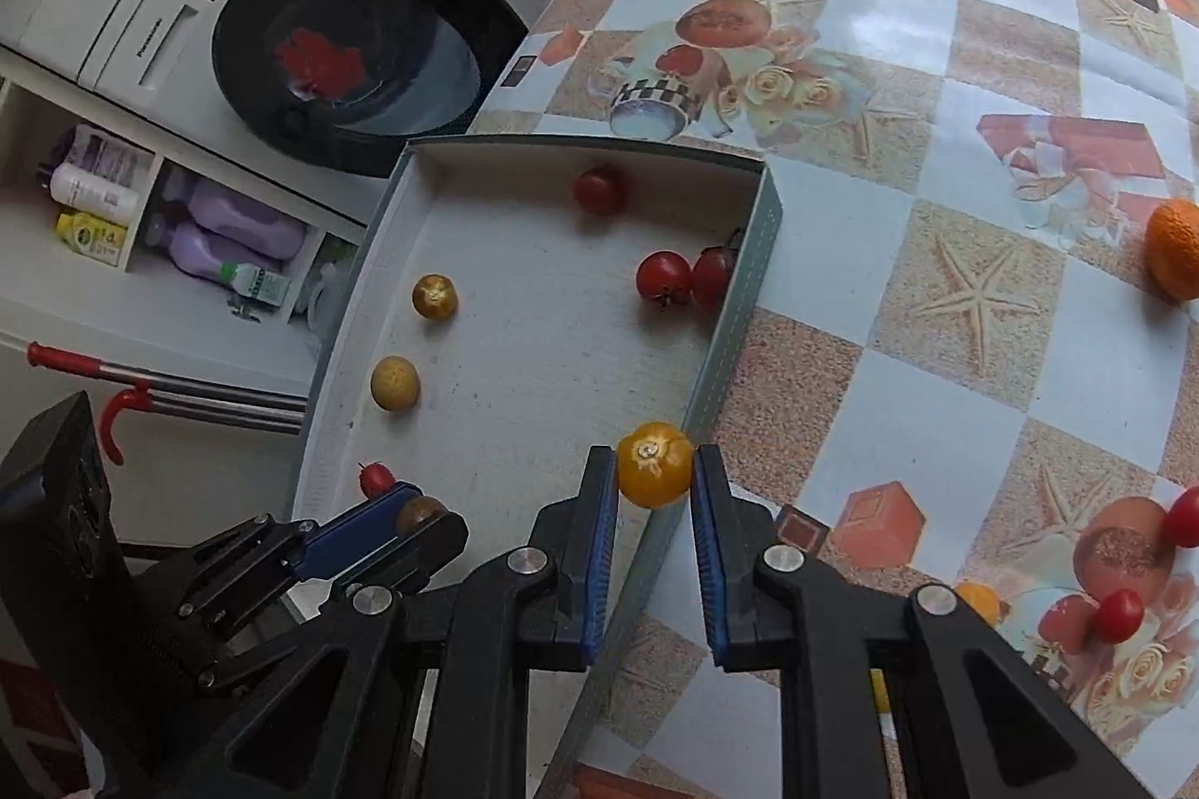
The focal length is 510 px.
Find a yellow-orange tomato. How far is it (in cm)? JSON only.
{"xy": [652, 455], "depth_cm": 11.6}
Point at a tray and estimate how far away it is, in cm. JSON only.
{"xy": [550, 361], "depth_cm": 21.6}
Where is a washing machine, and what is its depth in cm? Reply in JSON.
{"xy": [311, 55], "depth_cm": 45.3}
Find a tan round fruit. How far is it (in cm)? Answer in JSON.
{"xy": [394, 384], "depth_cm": 22.5}
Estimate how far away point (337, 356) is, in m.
0.248
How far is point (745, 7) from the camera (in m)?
0.225
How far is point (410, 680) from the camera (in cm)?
6.1
